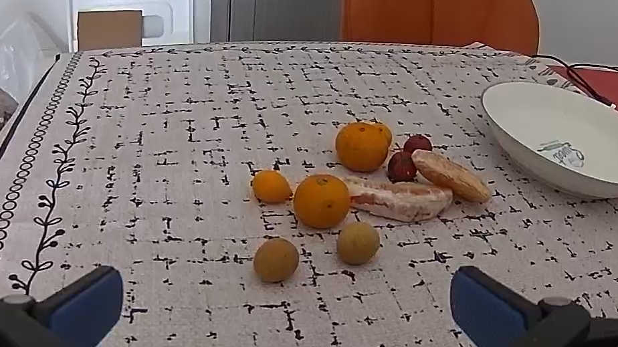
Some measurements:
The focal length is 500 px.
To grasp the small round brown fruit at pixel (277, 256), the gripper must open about 27 mm.
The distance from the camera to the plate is 482 mm.
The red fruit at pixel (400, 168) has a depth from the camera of 393 mm.
